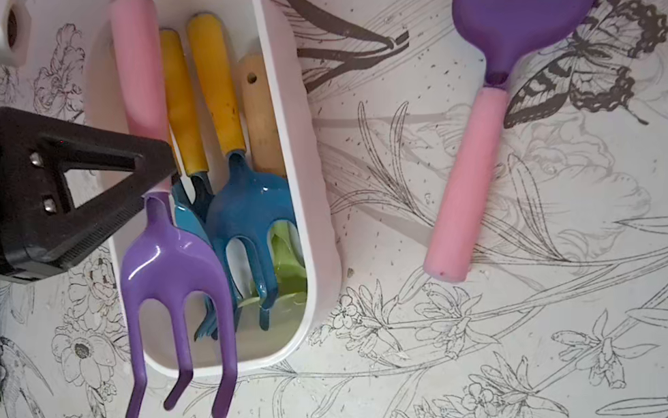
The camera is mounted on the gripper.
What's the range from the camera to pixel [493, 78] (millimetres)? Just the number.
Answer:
273
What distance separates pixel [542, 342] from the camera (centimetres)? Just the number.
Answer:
26.5
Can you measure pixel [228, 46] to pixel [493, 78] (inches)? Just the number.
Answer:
7.4
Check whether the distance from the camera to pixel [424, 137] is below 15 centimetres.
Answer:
No
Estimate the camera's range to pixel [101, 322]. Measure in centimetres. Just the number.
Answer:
42.3
